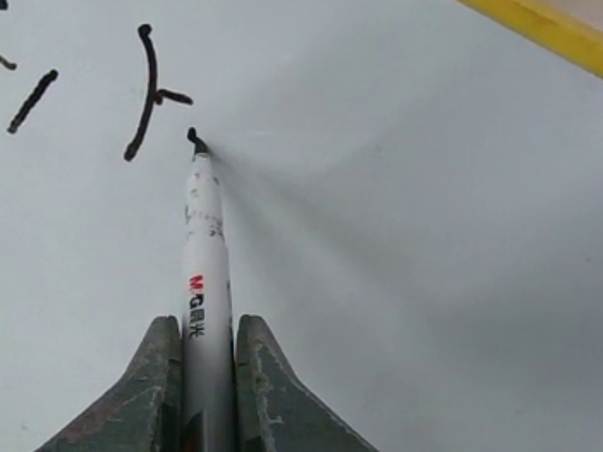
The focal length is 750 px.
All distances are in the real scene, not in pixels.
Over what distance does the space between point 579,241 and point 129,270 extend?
4.87 inches

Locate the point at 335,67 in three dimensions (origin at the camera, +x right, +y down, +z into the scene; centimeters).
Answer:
(0.7, -3.3, 15.9)

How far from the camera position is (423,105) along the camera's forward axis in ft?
0.508

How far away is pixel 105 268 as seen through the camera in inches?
8.68

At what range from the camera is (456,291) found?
0.576 ft

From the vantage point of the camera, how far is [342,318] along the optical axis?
7.68 inches

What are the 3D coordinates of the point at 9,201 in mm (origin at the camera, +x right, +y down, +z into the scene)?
(-91, -7, 225)

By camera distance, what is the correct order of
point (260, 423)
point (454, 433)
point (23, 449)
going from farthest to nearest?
point (23, 449) → point (454, 433) → point (260, 423)

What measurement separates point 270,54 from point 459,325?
3.04 inches

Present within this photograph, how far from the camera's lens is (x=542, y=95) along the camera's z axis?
145 mm

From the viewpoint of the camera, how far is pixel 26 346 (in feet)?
0.842

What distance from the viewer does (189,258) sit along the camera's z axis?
0.152 meters

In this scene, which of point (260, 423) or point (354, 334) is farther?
point (354, 334)

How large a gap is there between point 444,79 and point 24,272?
0.507ft

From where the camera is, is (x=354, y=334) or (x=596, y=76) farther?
(x=354, y=334)

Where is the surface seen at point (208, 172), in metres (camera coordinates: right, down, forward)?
(-0.023, -0.013, 0.178)

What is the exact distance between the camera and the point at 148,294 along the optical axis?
0.217 meters

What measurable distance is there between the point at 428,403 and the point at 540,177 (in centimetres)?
7.1

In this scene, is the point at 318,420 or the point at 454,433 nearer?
the point at 318,420

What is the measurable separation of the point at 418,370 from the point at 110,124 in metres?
0.102

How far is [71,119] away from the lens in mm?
197

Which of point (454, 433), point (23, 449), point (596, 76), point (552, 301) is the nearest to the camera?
point (596, 76)

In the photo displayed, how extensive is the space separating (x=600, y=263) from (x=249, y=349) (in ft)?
0.261
